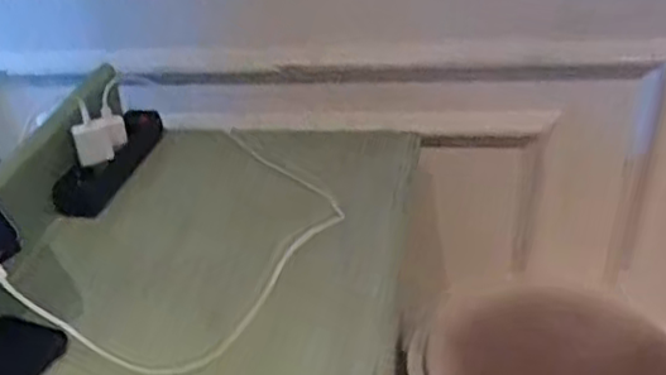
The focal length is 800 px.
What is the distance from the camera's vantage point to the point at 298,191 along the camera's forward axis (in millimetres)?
962

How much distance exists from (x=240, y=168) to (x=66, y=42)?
1.376 ft

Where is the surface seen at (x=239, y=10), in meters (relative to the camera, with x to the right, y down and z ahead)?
(-0.125, -0.235, 1.073)

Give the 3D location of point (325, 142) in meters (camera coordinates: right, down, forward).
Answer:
(-0.010, -0.057, 1.016)

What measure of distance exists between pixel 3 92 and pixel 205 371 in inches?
26.74

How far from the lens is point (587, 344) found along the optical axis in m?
1.096

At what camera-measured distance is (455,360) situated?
1.072 metres

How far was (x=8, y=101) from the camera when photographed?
116.4cm

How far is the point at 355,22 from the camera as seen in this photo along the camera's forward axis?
3.501 feet

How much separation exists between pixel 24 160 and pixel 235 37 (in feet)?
1.175

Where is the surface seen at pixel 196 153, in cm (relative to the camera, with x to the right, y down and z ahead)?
(-16.7, -4.2, 97.6)

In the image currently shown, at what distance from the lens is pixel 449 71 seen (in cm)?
110.3

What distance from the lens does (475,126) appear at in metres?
1.172

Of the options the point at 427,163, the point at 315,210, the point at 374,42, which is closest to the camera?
the point at 315,210

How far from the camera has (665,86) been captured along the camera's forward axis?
1.217 metres

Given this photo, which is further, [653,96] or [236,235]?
[653,96]

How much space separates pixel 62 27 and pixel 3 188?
1.265 ft

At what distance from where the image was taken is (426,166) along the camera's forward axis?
1.207 metres

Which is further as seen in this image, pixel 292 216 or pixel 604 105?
pixel 604 105

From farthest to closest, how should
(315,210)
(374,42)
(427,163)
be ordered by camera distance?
1. (427,163)
2. (374,42)
3. (315,210)

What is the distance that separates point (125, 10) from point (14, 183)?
0.346 metres

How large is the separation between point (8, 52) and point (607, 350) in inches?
38.91

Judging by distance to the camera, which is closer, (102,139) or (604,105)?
(102,139)
